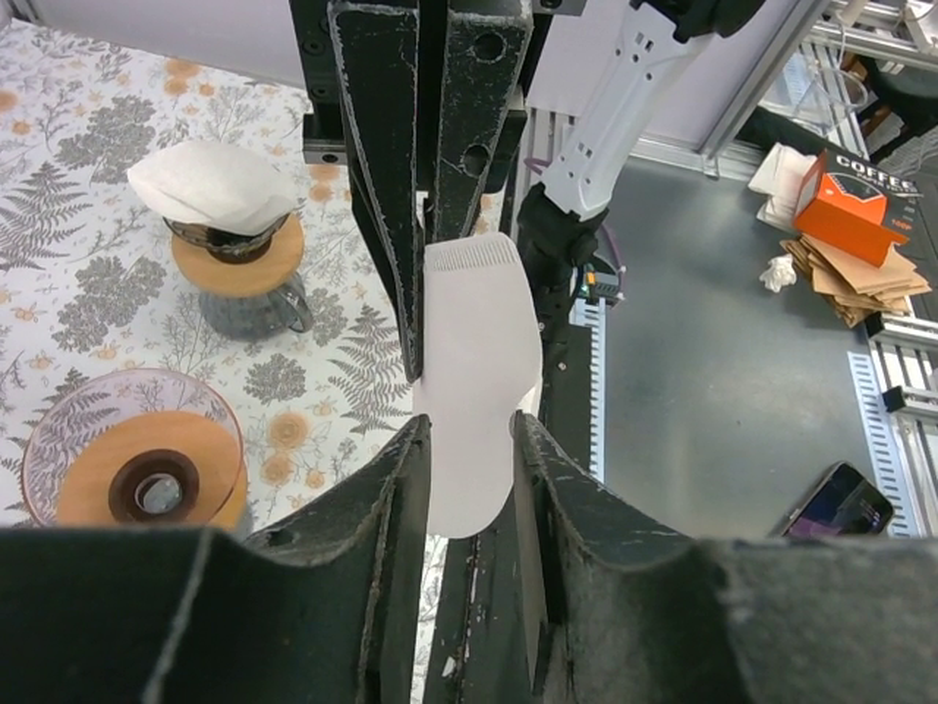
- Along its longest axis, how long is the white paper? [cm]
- roughly 13.2 centimeters
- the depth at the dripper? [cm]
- roughly 40.8 centimeters
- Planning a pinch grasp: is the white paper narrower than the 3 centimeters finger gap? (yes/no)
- no
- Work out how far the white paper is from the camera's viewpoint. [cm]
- roughly 49.1 centimeters
